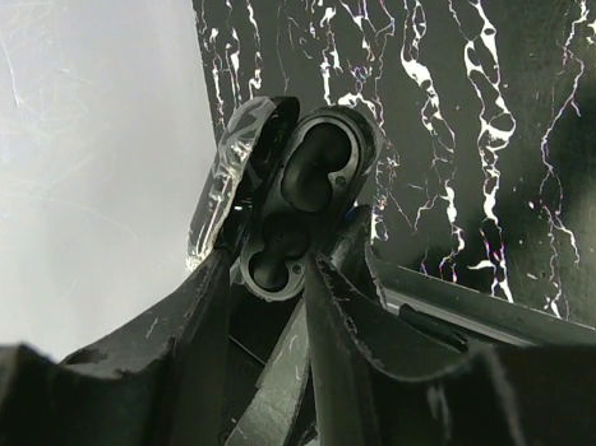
Question: Is the surface at (151, 334) nearer to the camera than the case near (305, 198), or the other way round?
Answer: I'd say the surface at (151, 334).

Question: 25 cm: is the surface at (551, 288) farther than that from the camera?
Answer: Yes.

Question: What's the range from the camera to the lid near (236, 172)?
Answer: Estimated at 13.9 cm.

Question: What's the distance to the surface at (153, 329) from the camera position?
Answer: It's about 8.8 cm away.

Question: So how much further back is the surface at (134, 207) than the surface at (514, 335), then?
Answer: The gap is 24.1 cm.

Question: Identify whichever of the surface at (546, 279) and the surface at (106, 320) lies farther from the camera.
Answer: The more distant is the surface at (106, 320).

Question: Estimate the distance that separates the surface at (134, 207) and the lid near (236, 172).
Answer: My estimate is 54.0 cm.

